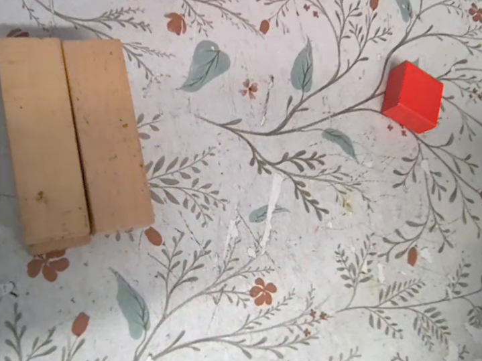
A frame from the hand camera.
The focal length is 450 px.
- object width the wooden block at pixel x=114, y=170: 2.4 centimetres.
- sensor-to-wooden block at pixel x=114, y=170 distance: 18.3 centimetres.
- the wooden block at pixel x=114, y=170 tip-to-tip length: 7.5 centimetres.
